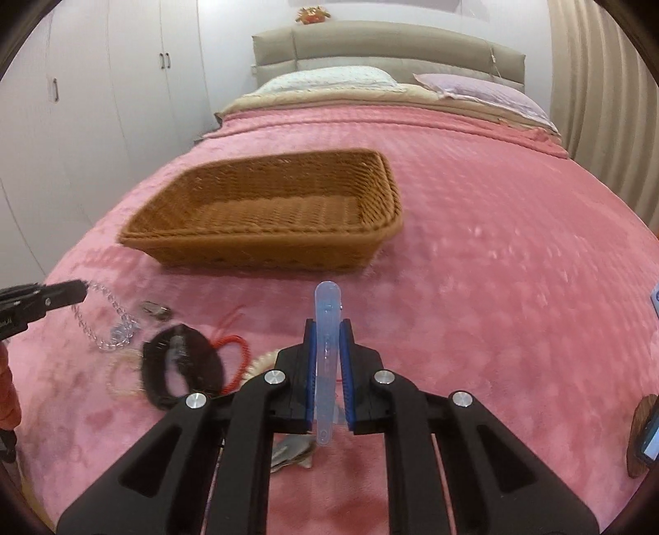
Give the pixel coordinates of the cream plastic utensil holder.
I can't spot any cream plastic utensil holder.
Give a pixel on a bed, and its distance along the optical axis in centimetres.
<494, 268>, 21.5 centimeters
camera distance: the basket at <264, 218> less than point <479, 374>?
no
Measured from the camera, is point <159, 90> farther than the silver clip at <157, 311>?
yes
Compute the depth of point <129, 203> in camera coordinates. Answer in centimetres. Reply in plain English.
Point <129, 203> has a depth from the camera of 42.5 centimeters.
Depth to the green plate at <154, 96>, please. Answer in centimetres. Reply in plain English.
This image doesn't seem to have a green plate in it.
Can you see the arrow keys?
no
